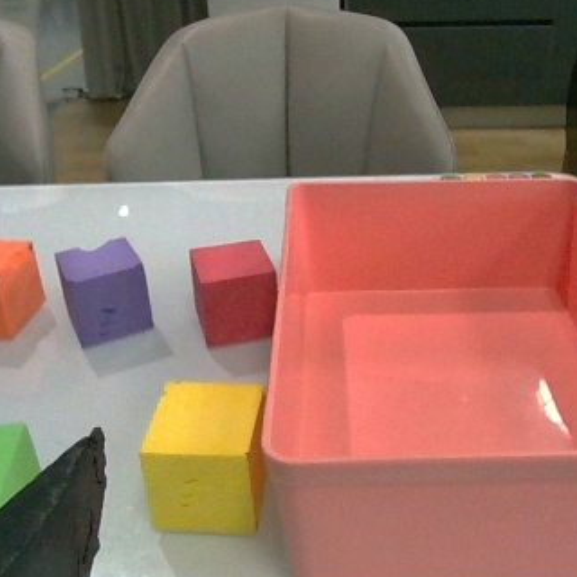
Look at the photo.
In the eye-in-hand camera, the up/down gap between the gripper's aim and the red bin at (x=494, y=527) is 203 mm down.
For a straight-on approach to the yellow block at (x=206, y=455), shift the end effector 66 mm to the left and 199 mm down.
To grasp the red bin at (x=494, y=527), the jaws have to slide right.
